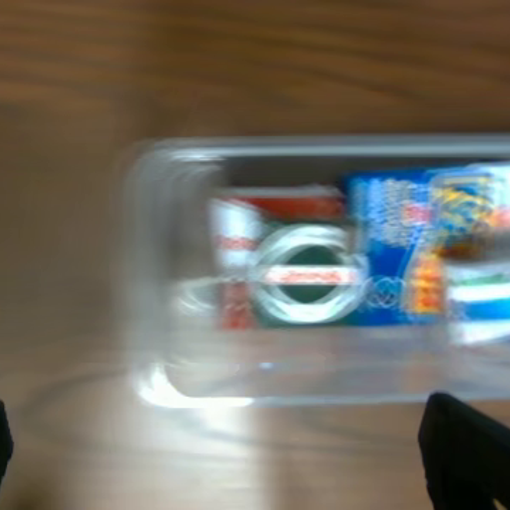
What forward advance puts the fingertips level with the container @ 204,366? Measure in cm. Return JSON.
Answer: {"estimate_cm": 19.5}
